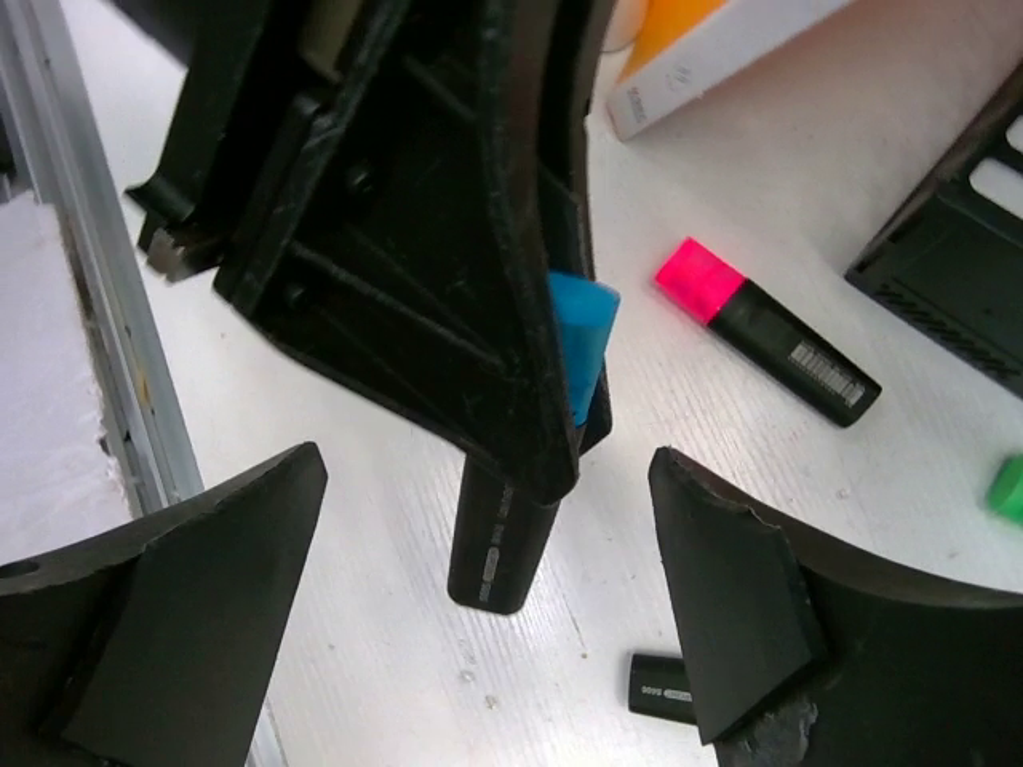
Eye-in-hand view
Q1. If y counts upward from the bottom of the image, does max(y of the blue-capped black highlighter at column 502, row 531, y of the pink highlighter at column 726, row 302) equal the y of the blue-capped black highlighter at column 502, row 531?
A1. no

Q2. Taking x as the pixel column, increasing rightward, which object would argmin over x return: the blue-capped black highlighter at column 502, row 531 or the pink highlighter at column 726, row 302?
A2. the blue-capped black highlighter

Q3. A helper must lay a rope straight from the camera to one object. Which requires the longest rope, the blue-capped black highlighter at column 502, row 531 or the pink highlighter at column 726, row 302?
A3. the pink highlighter

Q4. As a shutter curtain closes across the frame starting from the right, which is hidden last, the blue-capped black highlighter at column 502, row 531 or the pink highlighter at column 726, row 302?
A4. the blue-capped black highlighter

